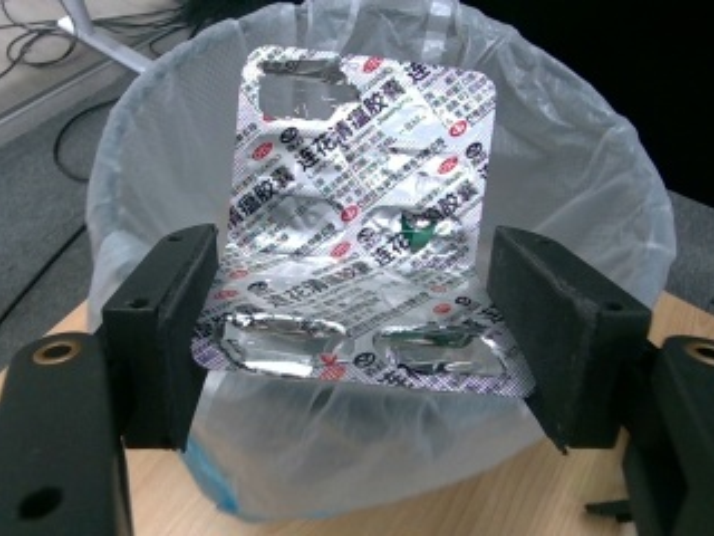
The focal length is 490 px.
From the white liner at column 565, row 168 to the foil blister pack at column 364, row 211 it is 166 millimetres.
Along the camera's viewing axis, the white liner at column 565, row 168 is 254 millimetres out.
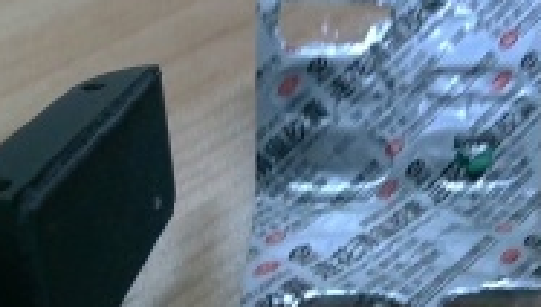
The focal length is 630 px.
From point column 273, row 36 to the silver foil blister pack at column 403, row 175 it is 36 millimetres.
Along the camera's viewing axis, the silver foil blister pack at column 403, row 175 is 120 millimetres out.
